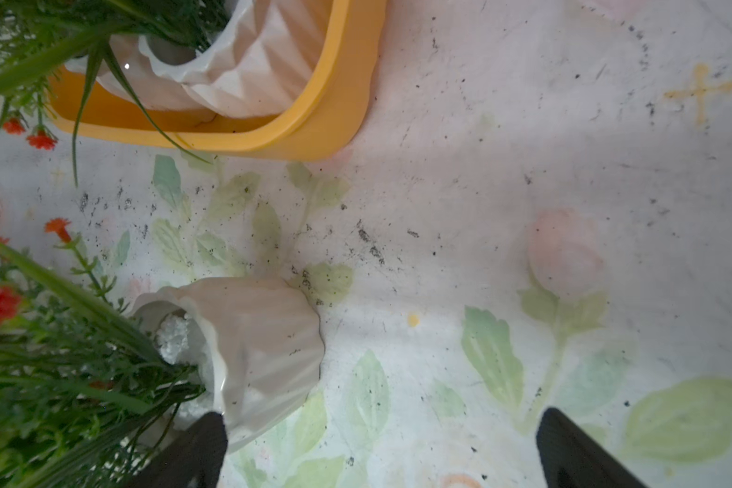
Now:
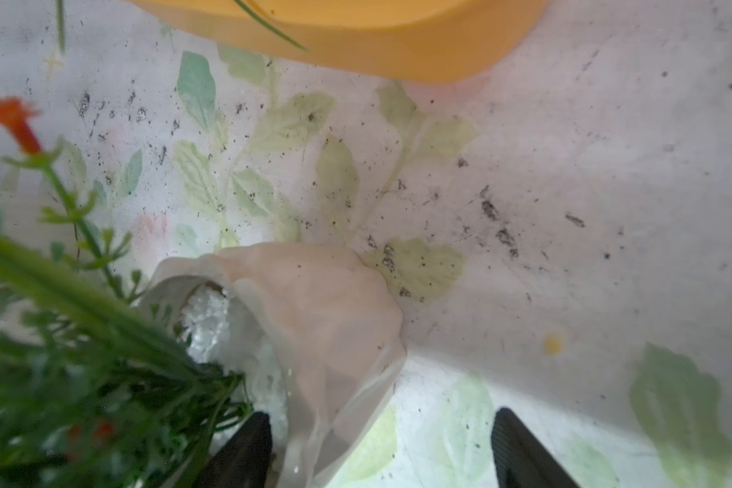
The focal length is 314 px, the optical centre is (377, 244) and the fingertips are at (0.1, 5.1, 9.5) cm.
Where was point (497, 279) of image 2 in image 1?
[374, 281]
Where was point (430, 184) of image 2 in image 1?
[326, 224]
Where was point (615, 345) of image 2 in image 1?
[448, 311]
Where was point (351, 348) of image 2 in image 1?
[260, 334]
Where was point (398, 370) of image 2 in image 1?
[318, 358]
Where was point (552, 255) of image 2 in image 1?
[403, 259]
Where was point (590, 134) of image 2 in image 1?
[413, 178]
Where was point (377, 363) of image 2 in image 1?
[287, 346]
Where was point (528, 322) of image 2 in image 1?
[397, 307]
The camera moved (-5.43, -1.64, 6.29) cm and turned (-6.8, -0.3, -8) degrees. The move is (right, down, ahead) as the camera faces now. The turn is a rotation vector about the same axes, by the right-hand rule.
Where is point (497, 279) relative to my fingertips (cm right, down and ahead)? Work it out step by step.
Match in image 1: (374, 281)
Lens distortion: small
Without the rotation = (374, 281) rotated by (6.8, 0.3, 8) degrees = (373, 243)
Disparity in x = 373 − 497 = -124 px
Pixels from centre = 373 − 377 = -4 px
Depth = (focal length × move right − pixels from centre × move ahead) / disparity = (314 × (-5.43) − (-4) × 6.29) / (-124) = (-1705.02 − (-25.16)) / (-124) = -1679.86 / (-124) = 13.5 cm
Right of the camera = (x − centre x) × depth / focal length = (497 − 377) × 13.5 / 314 = 5.2 cm
Down from the camera = (y − centre y) × depth / focal length = (279 − 244) × 13.5 / 314 = 1.5 cm
From the fingertips = (right, down, depth) − fingertips = (5.2, 1.5, 13.5) − (0.1, 5.1, 9.5) = (5.1, -3.6, 4.0) cm
Is that point where the fingertips would close? no
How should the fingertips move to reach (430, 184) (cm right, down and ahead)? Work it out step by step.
Match in image 1: (326, 224)
Lens distortion: small
Without the rotation = (326, 224) rotated by (6.8, 0.3, 8) degrees = (333, 179)
Disparity in x = 333 − 430 = -97 px
Pixels from centre = 333 − 377 = -44 px
Depth = (focal length × move right − pixels from centre × move ahead) / disparity = (314 × (-5.43) − (-44) × 6.29) / (-97) = (-1705.02 − (-276.76)) / (-97) = -1428.26 / (-97) = 14.7 cm
Right of the camera ≈ 2.4 cm
Down from the camera ≈ -2.6 cm
From the fingertips = (right, down, depth) − fingertips = (2.4, -2.6, 14.7) − (0.1, 5.1, 9.5) = (2.3, -7.7, 5.2) cm
Is that point where the fingertips would close? no
